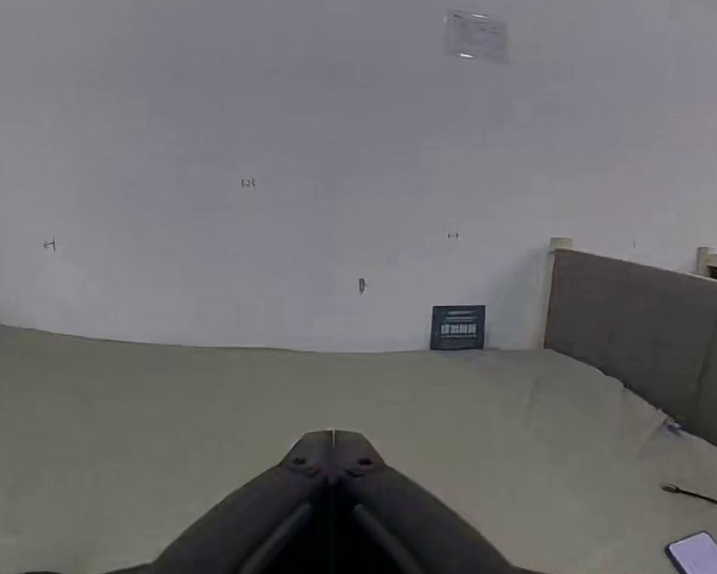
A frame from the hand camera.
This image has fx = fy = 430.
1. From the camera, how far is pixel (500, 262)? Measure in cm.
129.5 cm or so.
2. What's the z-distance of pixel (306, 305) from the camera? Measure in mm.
That's 1233 mm.
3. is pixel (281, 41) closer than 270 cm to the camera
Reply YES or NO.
YES
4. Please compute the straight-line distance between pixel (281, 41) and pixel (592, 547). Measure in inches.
Looks like 52.8 in.
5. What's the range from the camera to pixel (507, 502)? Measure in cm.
The camera is 55.0 cm from pixel (507, 502).
